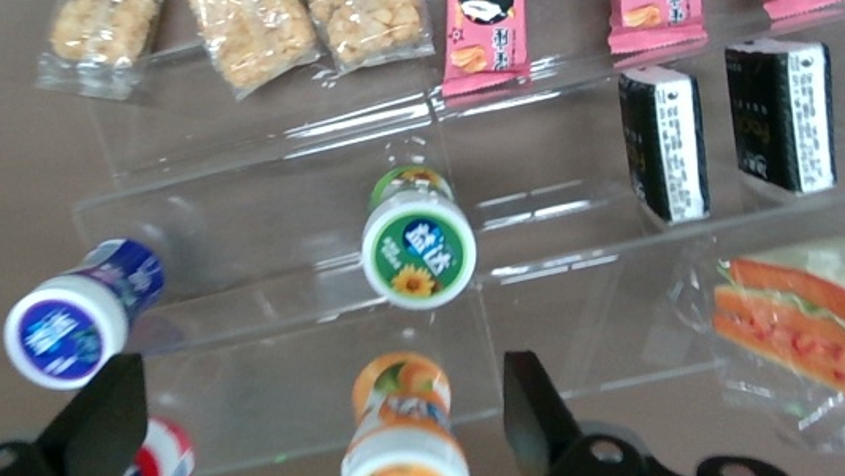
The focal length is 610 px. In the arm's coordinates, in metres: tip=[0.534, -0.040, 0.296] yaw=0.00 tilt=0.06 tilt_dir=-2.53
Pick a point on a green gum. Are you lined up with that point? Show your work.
Green gum: at (414, 245)
Spot straight below the gripper: (377, 154)
Offset right in the picture ≈ 0.024 m
Offset up in the picture ≈ -0.016 m
Picture right, in the arm's axes = (cos(yaw), sin(yaw)) = (cos(0.00), sin(0.00)) = (1.000, 0.000)
Picture up, in the arm's axes = (-sin(yaw), cos(yaw)) = (0.000, 1.000)
Move = offset right · picture right + offset up · picture up = 0.024 · (1.000, 0.000) + (-0.016) · (0.000, 1.000) = (0.024, -0.016) m
New position = tip + move = (0.534, -0.040) + (0.024, -0.016) = (0.558, -0.056) m
Distance to move = √(0.024² + (-0.016)²) = 0.029 m
Lined up (within 0.02 m)? 0.029 ≥ 0.02, so no
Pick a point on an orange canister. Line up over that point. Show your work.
Orange canister: at (401, 475)
Spot straight below the gripper: (377, 154)
Offset right in the picture ≈ 0.017 m
Offset up in the picture ≈ -0.091 m
Picture right, in the arm's axes = (cos(yaw), sin(yaw)) = (cos(0.00), sin(0.00)) = (1.000, 0.000)
Picture up, in the arm's axes = (-sin(yaw), cos(yaw)) = (0.000, 1.000)
Move = offset right · picture right + offset up · picture up = 0.017 · (1.000, 0.000) + (-0.091) · (0.000, 1.000) = (0.017, -0.091) m
New position = tip + move = (0.534, -0.040) + (0.017, -0.091) = (0.551, -0.131) m
Distance to move = √(0.017² + (-0.091)²) = 0.093 m
Lined up to begin with (within 0.02 m)? 0.093 ≥ 0.02, so no
